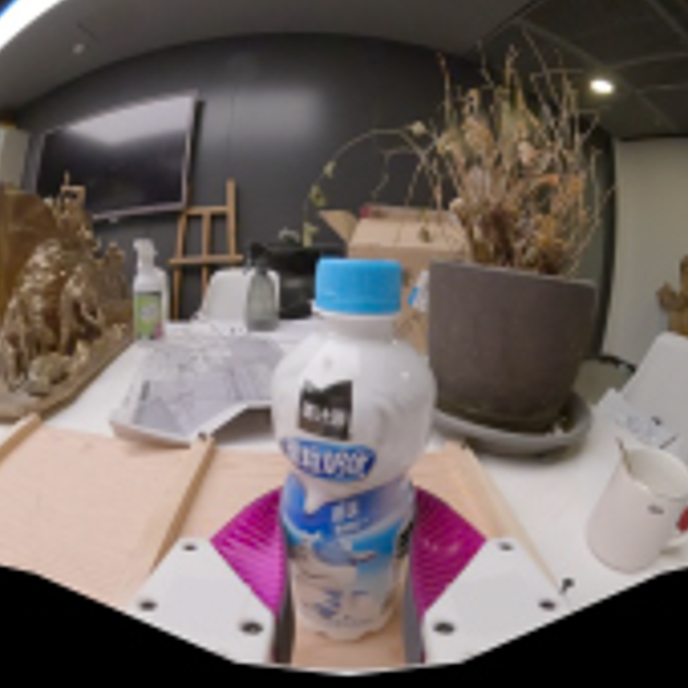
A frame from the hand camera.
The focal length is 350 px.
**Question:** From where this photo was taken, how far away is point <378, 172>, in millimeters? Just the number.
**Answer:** 2308

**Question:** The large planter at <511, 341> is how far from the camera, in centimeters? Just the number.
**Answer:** 33.8

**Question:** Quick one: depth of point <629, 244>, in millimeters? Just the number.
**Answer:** 2786

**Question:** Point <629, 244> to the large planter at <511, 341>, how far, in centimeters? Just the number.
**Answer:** 399.2

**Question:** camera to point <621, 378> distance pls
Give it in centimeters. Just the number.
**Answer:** 275.7

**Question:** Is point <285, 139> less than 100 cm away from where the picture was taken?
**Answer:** no

